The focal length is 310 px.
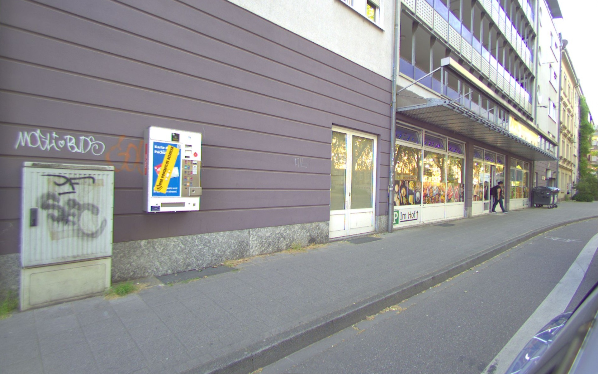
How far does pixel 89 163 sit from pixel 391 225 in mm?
6793

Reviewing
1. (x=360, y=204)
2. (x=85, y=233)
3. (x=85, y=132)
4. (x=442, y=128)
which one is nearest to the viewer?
(x=85, y=233)

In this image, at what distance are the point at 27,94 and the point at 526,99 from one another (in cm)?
2440

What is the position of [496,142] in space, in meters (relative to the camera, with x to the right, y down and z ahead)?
(10.21, -2.01, 15.65)

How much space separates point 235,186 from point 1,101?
2.83 meters

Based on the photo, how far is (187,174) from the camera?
13.5 feet

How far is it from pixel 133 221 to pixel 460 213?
11928mm

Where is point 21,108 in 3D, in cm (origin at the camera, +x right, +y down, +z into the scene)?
(-280, -73, 316)

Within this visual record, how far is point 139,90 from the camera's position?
3.94 m

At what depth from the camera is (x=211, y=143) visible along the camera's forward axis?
15.2 ft

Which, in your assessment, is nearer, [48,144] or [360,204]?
[48,144]

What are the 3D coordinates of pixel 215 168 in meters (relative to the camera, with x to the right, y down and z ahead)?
(-1.20, -0.22, 4.70)

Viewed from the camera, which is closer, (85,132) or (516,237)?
(85,132)

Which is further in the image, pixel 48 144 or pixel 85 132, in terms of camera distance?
pixel 85 132

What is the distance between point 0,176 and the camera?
10.1 feet

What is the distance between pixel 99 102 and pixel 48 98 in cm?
47

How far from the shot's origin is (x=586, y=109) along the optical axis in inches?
1754

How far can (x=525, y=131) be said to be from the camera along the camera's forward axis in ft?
44.5

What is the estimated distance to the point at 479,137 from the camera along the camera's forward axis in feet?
42.8

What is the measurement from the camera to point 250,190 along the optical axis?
5.14 meters

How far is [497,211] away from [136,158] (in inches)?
643

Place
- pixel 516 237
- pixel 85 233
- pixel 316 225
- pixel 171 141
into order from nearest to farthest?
1. pixel 85 233
2. pixel 171 141
3. pixel 316 225
4. pixel 516 237

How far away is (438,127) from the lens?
10.2 metres
